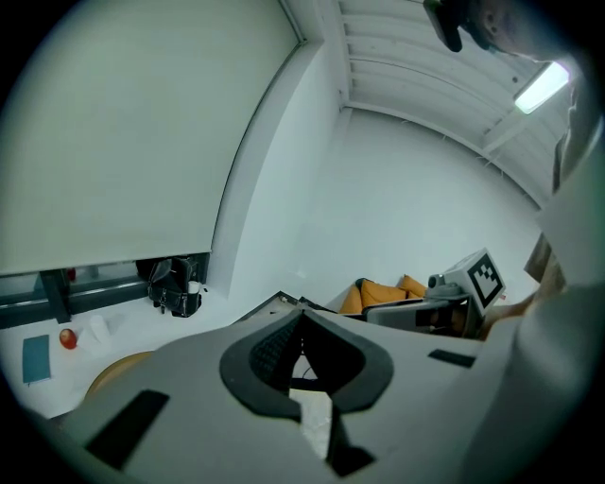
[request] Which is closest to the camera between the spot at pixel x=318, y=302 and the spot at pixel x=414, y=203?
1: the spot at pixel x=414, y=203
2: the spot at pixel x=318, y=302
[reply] 1
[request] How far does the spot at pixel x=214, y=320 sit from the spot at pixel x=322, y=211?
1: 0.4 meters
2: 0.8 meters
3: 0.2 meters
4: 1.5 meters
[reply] 4
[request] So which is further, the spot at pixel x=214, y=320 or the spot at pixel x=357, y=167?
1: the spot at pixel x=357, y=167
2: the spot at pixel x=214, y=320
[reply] 1
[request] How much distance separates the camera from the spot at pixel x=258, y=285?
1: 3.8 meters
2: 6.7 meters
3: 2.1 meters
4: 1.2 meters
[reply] 4
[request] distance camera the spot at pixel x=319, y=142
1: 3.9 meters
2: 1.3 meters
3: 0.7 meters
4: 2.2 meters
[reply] 2
